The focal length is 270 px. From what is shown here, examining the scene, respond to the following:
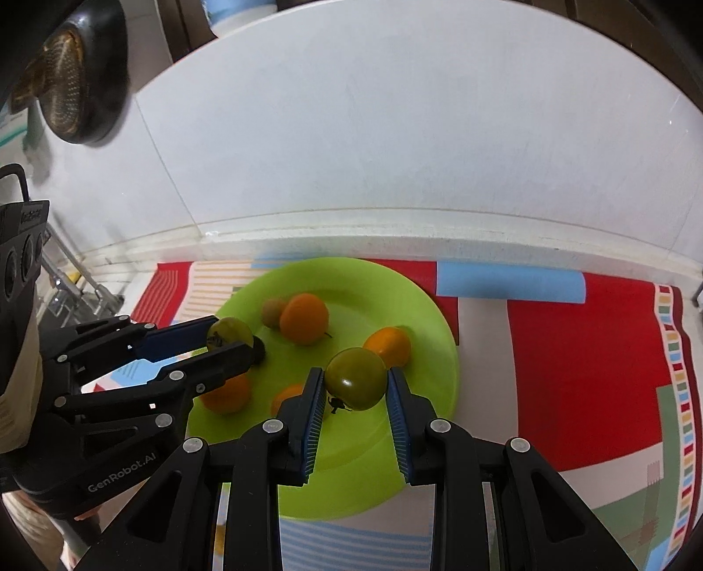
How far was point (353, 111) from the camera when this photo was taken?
15.9cm

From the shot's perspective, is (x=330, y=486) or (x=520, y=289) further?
(x=520, y=289)

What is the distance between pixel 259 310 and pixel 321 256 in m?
0.079

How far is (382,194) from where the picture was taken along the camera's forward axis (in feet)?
0.703

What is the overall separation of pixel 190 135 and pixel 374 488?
0.315 m

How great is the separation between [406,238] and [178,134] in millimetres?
243

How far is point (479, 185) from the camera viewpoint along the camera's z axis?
0.186 m

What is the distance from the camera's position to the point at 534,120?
128 millimetres

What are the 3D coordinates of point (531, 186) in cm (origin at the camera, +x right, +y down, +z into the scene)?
(14.3, -9.4, 17.1)

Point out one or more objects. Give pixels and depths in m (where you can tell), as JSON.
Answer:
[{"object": "dark strainer pan", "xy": [75, 92]}, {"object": "small dark fruit", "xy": [260, 351], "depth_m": 0.204}, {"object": "lime green plate", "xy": [422, 316], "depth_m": 0.200}, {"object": "tap", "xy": [72, 288]}]

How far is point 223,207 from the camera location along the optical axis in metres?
0.253

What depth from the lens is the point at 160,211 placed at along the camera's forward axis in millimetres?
264

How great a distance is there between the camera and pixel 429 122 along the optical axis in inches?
6.14

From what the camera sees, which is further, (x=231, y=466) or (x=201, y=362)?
(x=201, y=362)

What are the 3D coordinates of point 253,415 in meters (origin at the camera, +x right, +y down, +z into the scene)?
(-0.078, 0.086, 0.183)

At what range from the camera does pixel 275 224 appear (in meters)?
0.259

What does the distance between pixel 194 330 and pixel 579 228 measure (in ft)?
1.053
